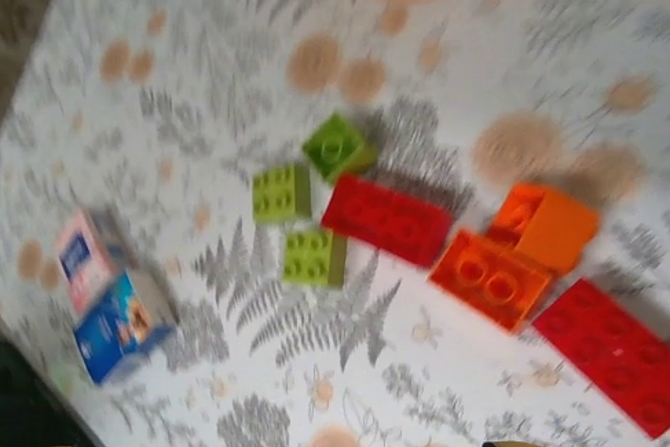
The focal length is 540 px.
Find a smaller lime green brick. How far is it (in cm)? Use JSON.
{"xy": [315, 257], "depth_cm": 30.8}
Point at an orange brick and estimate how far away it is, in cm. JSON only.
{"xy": [541, 223], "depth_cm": 23.4}
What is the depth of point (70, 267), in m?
0.425
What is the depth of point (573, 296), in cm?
23.1
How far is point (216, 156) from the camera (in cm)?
39.0
